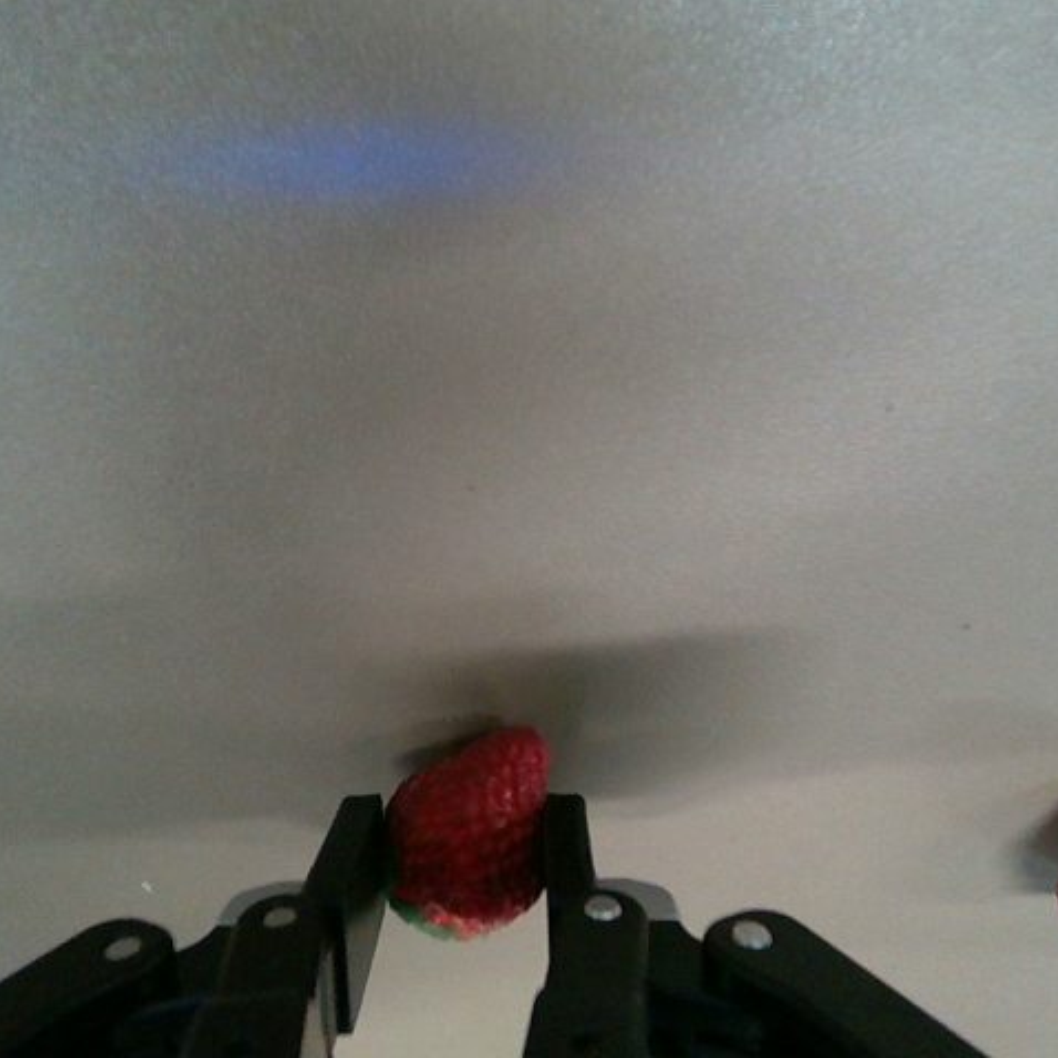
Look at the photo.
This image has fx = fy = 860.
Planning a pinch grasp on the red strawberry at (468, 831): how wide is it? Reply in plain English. A gripper closing on the red strawberry at (468, 831) needs an opening of about 2.7 centimetres.
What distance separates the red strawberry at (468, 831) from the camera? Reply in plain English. The estimated depth of the red strawberry at (468, 831) from the camera is 14.2 centimetres.
